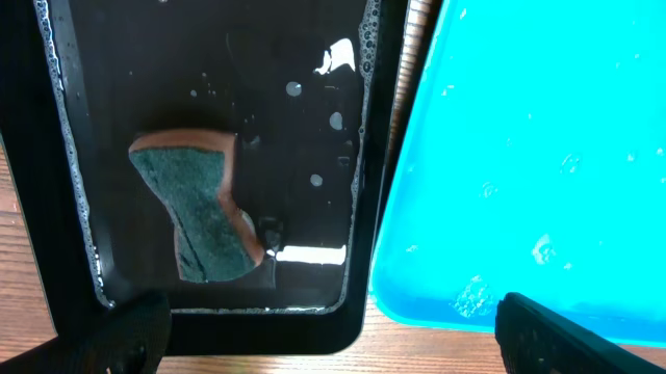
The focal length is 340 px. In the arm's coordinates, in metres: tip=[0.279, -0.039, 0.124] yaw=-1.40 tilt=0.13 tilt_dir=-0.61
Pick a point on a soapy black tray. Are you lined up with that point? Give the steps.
Soapy black tray: at (313, 125)
Where the gripper would land: (314, 168)
Gap right in the picture ≈ 0.000 m
Gap up in the picture ≈ 0.028 m
Picture right, in the arm's axes = (cos(yaw), sin(yaw)) = (cos(-1.40), sin(-1.40)) = (0.170, -0.985)
Picture up, in the arm's axes = (-sin(yaw), cos(yaw)) = (0.985, 0.170)
Move = gap right × picture right + gap up × picture up = 0.000 × (0.170, -0.985) + 0.028 × (0.985, 0.170) = (0.028, 0.005) m
Target = tip + move = (0.279, -0.039) + (0.028, 0.005) = (0.307, -0.034) m
Distance to move = √(0.028² + 0.005²) = 0.028 m
Lined up (within 0.02 m)? 0.028 ≥ 0.02, so no
